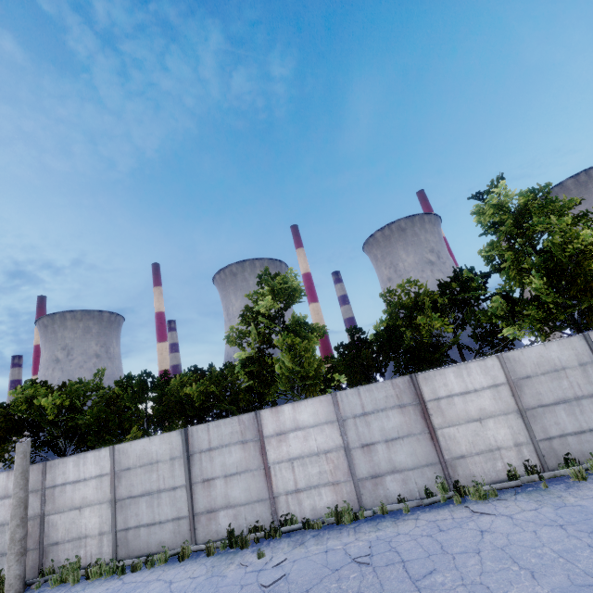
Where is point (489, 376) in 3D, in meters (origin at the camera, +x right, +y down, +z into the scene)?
(6.51, 2.70, 9.98)

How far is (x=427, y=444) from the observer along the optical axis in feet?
32.4

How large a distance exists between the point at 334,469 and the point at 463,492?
3.94 meters

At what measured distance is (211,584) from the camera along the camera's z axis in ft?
24.7

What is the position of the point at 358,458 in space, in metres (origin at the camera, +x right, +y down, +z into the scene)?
(2.09, 5.48, 10.05)

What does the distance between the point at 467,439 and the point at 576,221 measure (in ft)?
33.3

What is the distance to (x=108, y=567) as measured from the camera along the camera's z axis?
9383mm

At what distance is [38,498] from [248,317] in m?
10.5

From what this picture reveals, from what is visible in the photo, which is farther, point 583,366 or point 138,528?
point 138,528

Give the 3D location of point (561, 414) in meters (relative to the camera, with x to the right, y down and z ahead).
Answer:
(8.51, 3.79, 9.50)

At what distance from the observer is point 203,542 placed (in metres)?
10.0

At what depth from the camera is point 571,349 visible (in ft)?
32.5

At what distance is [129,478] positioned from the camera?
35.9 feet

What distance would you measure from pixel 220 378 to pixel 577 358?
45.3 ft

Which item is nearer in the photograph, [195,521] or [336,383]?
[195,521]

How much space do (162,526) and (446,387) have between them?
35.8 feet

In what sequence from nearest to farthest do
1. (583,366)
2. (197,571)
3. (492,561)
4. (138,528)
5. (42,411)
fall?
1. (492,561)
2. (197,571)
3. (583,366)
4. (138,528)
5. (42,411)

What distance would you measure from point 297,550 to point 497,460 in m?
6.70

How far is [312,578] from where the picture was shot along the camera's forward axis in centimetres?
678

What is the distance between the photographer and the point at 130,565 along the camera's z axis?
976 cm

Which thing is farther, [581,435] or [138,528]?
[138,528]

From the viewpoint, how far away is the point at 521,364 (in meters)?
10.0

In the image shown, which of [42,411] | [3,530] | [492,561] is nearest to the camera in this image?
[492,561]
